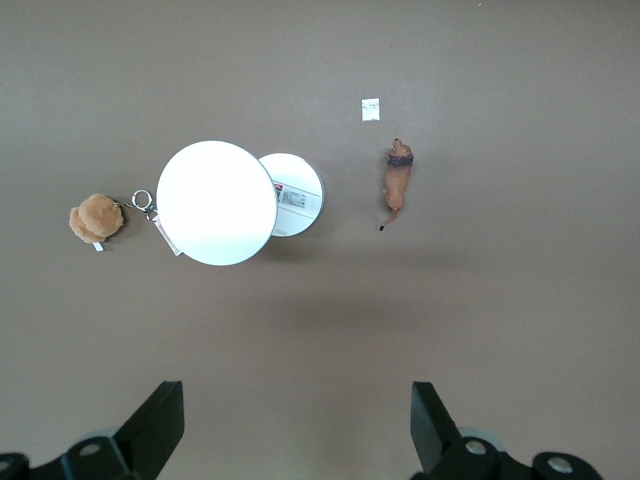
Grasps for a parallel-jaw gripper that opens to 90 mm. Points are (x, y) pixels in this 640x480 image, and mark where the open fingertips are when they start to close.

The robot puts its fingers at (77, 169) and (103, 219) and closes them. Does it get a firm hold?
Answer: No

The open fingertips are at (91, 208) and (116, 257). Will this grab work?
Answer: No

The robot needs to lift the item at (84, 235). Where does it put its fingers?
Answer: [[89, 192], [116, 241]]

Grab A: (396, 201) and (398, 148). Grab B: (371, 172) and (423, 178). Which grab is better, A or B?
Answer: B

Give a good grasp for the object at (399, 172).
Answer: [[377, 175], [416, 176]]

